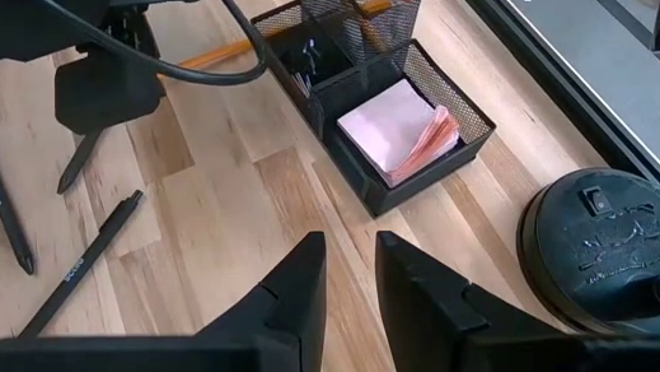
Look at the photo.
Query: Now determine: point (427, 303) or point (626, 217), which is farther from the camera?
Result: My answer is point (626, 217).
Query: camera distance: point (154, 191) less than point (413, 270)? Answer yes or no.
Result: No.
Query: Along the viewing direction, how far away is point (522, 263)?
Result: 31.7 centimetres.
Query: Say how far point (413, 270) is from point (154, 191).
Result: Roughly 29.3 centimetres.
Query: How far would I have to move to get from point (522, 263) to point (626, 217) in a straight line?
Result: Estimated: 7.9 centimetres.
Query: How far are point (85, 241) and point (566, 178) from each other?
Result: Around 36.8 centimetres, point to point.
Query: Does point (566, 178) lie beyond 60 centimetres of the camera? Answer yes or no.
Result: No.
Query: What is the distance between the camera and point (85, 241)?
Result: Close to 30.9 centimetres.
